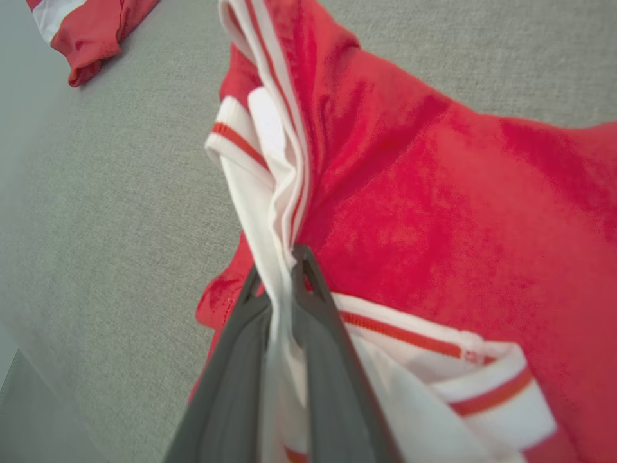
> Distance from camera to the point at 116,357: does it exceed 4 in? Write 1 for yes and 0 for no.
1
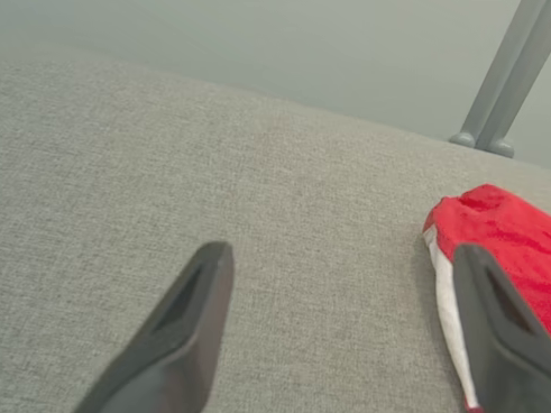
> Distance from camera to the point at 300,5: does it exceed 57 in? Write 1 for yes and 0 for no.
0
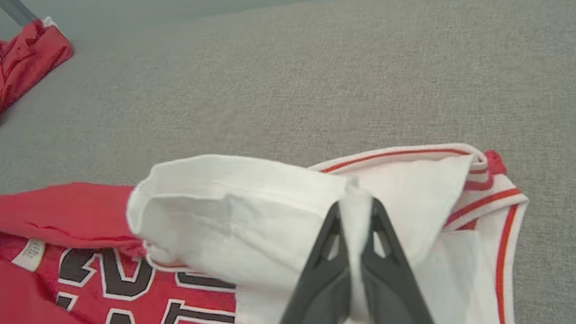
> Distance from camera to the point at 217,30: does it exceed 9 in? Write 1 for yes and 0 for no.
1
